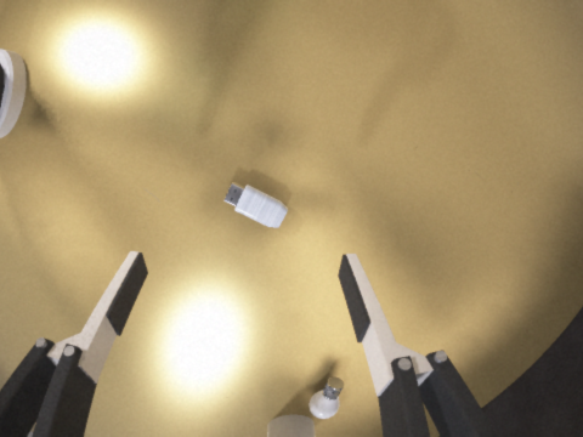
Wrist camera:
| end effector proximity winner the plug located at column 256, row 204 vs the bulb located at column 327, row 398 | The plug |
| claw tip to the point at column 494, row 299 distance | 273 millimeters |
| forward gap from the fingertips along the approach axis to the point at column 556, row 154 | 71 millimeters |
